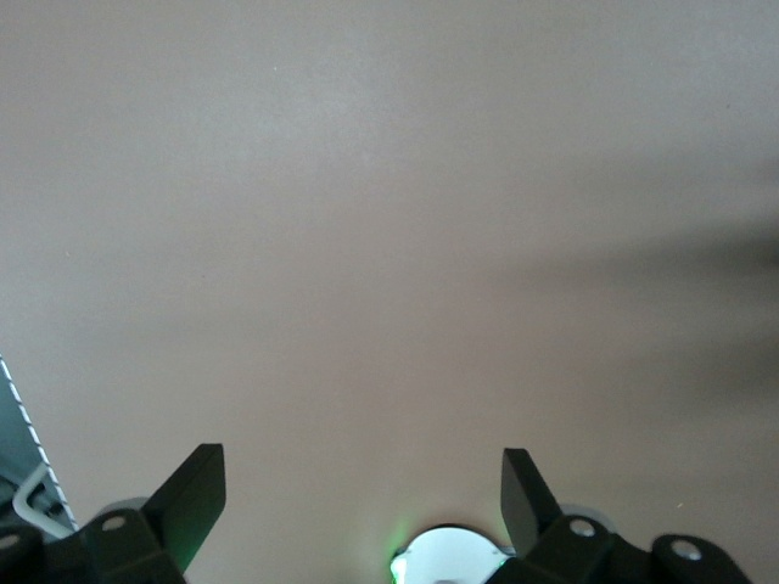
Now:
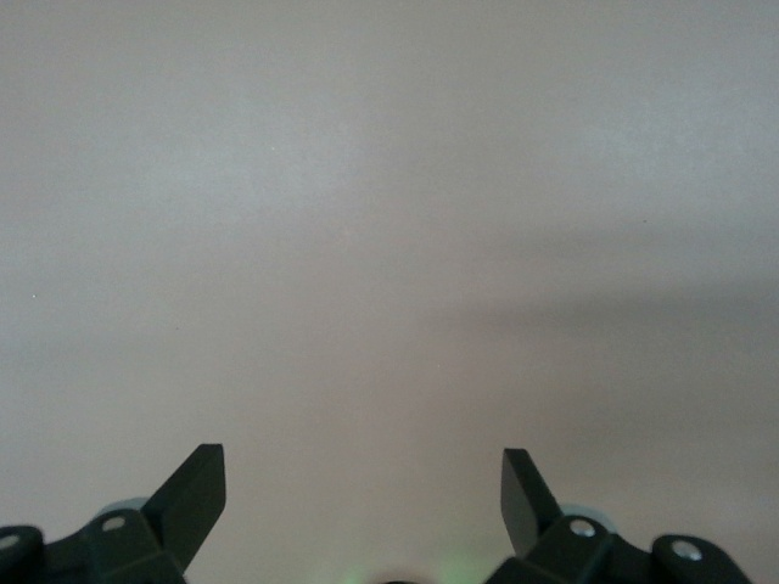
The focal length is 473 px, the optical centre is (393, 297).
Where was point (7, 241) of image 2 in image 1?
[33, 199]
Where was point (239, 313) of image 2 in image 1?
[261, 256]
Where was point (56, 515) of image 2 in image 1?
[121, 459]
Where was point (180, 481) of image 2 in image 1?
on the gripper
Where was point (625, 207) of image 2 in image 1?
[701, 92]
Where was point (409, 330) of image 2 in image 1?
[442, 262]
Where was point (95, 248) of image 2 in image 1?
[113, 199]
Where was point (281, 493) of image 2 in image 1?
[323, 438]
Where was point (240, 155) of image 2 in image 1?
[241, 80]
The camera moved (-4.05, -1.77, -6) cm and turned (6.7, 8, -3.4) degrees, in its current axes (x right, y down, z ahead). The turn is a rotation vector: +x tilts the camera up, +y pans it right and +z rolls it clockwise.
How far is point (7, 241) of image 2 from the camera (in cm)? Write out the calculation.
In image 1: (33, 199)
Lens distortion: small
With the camera's turn undone = (33, 199) rotated by (-6.7, -8, 3.4) degrees = (-69, 222)
Shift in x = -69 - 7 = -76 px
Pixels from centre = -69 - 393 = -462 px
Depth = (focal length * move right - pixels from centre * move ahead) / shift = (473 * (-4.05) - (-462) * (-6)) / (-76) = (-1915.65 - 2772) / (-76) = -4687.65 / (-76) = 61.7 cm
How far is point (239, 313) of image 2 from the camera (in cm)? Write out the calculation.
In image 1: (261, 256)
Lens distortion: small
With the camera's turn undone = (261, 256) rotated by (-6.7, -8, 3.4) degrees = (188, 301)
Shift in x = 188 - 239 = -51 px
Pixels from centre = 188 - 393 = -205 px
Depth = (focal length * move right - pixels from centre * move ahead) / shift = (473 * (-4.05) - (-205) * (-6)) / (-51) = (-1915.65 - 1230) / (-51) = -3145.65 / (-51) = 61.7 cm
